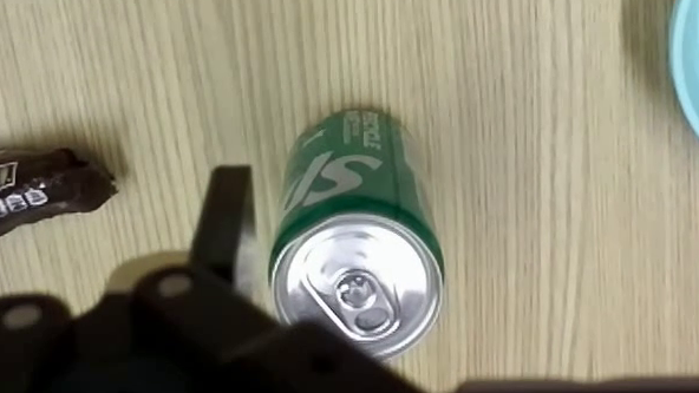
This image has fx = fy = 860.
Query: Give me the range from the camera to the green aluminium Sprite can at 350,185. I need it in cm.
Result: 27.9 cm from the camera.
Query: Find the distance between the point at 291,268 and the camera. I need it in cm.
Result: Maybe 27.3 cm.
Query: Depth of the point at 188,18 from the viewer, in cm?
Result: Roughly 34.6 cm from the viewpoint.
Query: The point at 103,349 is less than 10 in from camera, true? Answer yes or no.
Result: yes
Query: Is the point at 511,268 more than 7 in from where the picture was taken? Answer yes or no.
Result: yes
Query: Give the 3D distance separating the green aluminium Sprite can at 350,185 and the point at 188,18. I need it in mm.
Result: Straight line: 117 mm.
